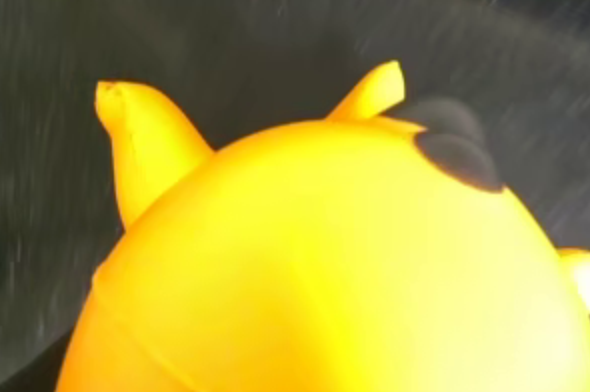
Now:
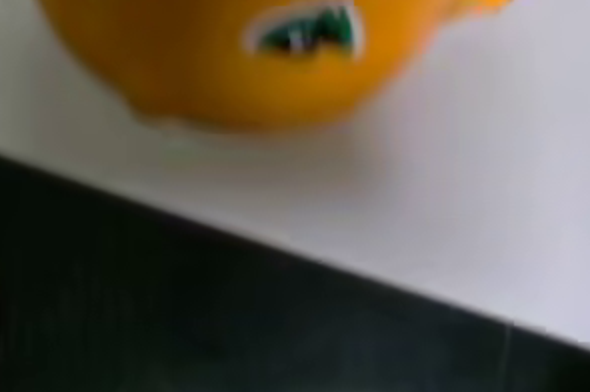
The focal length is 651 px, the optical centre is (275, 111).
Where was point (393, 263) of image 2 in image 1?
out of view
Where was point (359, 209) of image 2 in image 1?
out of view
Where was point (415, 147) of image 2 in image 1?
out of view
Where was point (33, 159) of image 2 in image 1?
out of view
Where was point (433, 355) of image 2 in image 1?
out of view
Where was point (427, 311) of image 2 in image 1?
out of view
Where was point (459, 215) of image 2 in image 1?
out of view
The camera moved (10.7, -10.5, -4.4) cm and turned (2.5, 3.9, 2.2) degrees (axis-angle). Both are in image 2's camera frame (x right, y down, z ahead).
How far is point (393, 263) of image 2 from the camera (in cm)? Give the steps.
Match in image 1: out of view, so can't triangulate
Depth by eye ≈ 18.2 cm
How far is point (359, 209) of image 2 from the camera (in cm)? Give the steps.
Match in image 1: out of view, so can't triangulate
Depth by eye ≈ 18.4 cm
